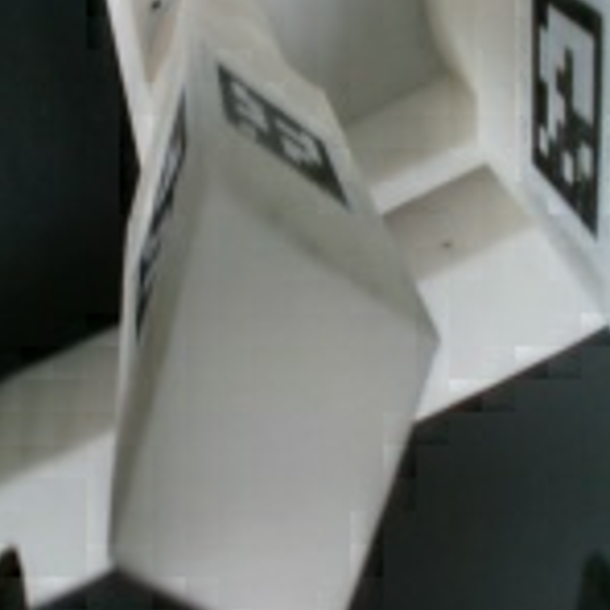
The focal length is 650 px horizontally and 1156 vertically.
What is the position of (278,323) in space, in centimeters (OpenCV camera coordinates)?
(-0.3, 0.1, 7.1)

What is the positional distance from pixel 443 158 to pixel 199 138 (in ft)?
0.248

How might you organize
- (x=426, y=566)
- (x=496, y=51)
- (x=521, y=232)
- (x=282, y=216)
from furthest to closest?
1. (x=426, y=566)
2. (x=521, y=232)
3. (x=496, y=51)
4. (x=282, y=216)

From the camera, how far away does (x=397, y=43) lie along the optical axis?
158mm

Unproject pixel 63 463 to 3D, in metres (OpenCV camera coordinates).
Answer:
(-0.051, 0.019, 0.136)

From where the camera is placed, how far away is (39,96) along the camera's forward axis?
14.5cm

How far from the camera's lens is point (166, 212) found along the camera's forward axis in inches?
3.50

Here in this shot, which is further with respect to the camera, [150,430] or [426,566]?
[426,566]

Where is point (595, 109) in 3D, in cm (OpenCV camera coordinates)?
(4.2, -1.6, 9.8)

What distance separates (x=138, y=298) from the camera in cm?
10.0

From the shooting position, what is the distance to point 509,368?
15.5 cm

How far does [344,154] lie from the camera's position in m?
0.109

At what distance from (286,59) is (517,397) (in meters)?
0.091

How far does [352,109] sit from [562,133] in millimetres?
61

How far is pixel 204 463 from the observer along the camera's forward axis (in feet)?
0.240

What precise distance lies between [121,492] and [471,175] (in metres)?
0.108

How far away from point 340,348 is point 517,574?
6.29 inches

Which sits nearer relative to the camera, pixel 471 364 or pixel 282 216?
pixel 282 216

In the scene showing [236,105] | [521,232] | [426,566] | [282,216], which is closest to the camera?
[282,216]

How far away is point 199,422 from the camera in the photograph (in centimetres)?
7.2

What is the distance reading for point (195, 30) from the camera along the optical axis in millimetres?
109

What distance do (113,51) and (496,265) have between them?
91 millimetres

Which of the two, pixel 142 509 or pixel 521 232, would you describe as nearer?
pixel 142 509
